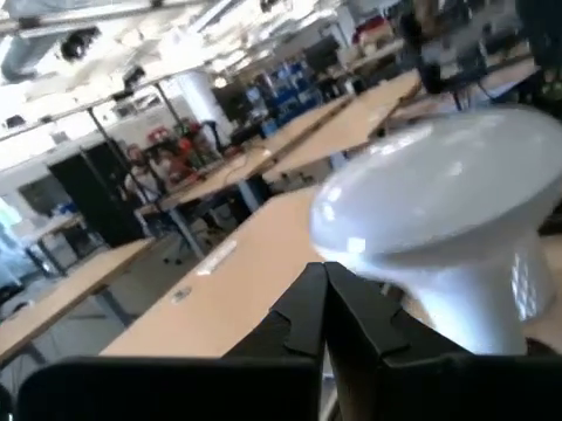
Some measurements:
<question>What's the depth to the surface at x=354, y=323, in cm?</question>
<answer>I'd estimate 7.2 centimeters.</answer>
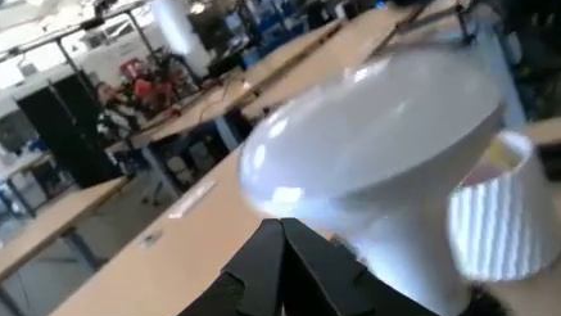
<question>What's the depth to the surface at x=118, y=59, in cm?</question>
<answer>I'd estimate 480.5 centimeters.</answer>
